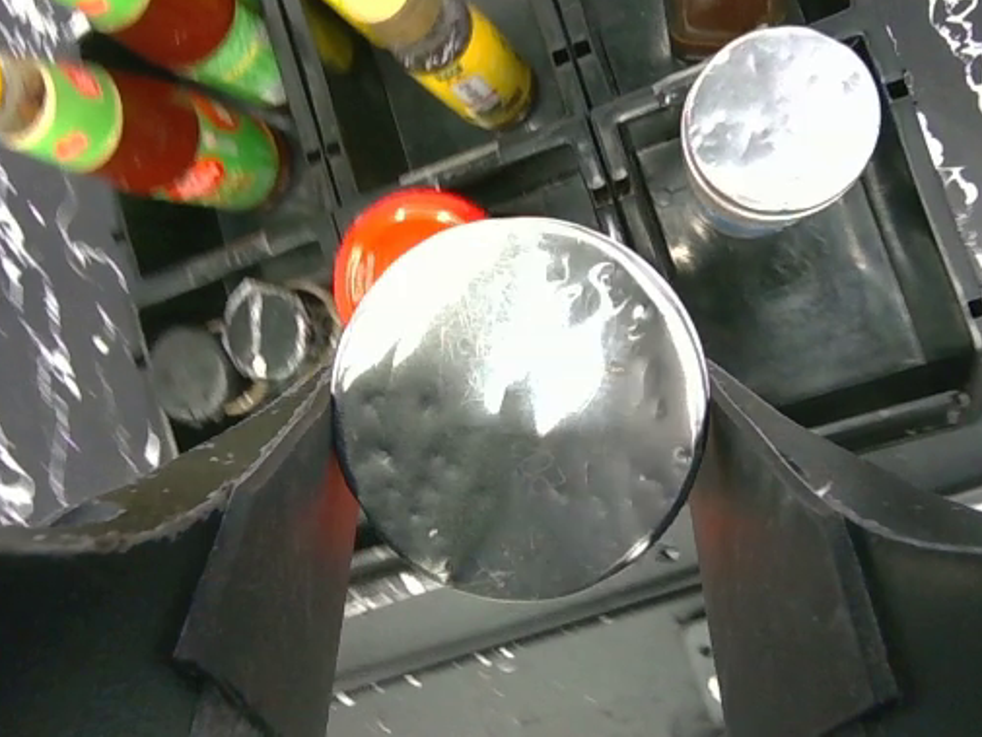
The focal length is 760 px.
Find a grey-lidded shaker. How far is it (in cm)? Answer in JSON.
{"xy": [520, 376], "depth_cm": 11.1}
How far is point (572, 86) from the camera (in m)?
0.324
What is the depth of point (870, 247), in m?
0.366
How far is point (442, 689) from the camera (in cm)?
41.1
